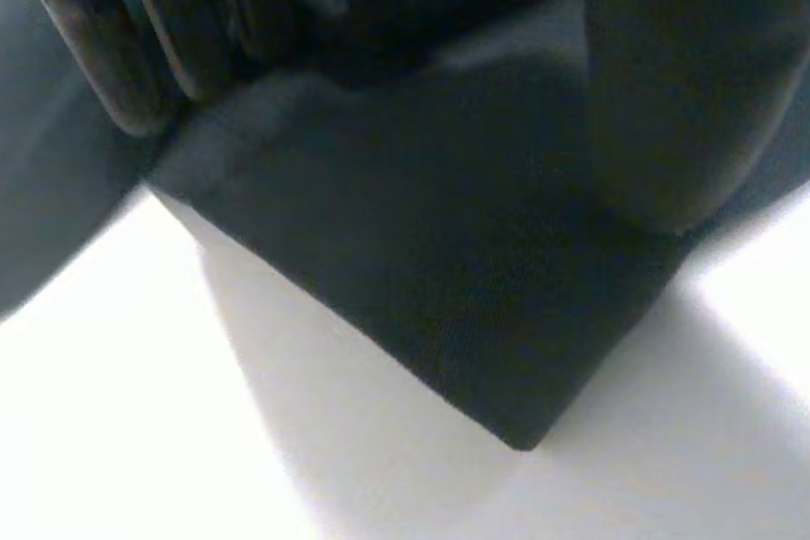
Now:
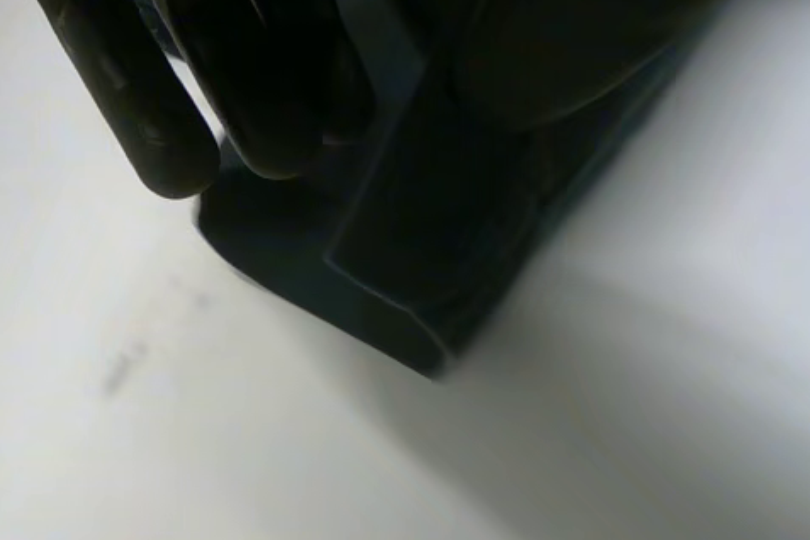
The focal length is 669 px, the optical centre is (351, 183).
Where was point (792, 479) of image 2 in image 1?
out of view
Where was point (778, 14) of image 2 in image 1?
out of view
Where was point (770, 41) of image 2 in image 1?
out of view
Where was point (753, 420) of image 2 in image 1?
out of view
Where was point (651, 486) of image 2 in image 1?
out of view
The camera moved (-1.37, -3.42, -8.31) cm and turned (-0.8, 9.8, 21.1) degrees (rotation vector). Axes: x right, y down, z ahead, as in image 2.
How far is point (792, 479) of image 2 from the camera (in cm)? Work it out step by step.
Match in image 1: out of view, so can't triangulate
Depth ≈ 16.4 cm
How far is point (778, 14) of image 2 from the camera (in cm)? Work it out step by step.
Match in image 1: out of view, so can't triangulate
Depth ≈ 22.0 cm
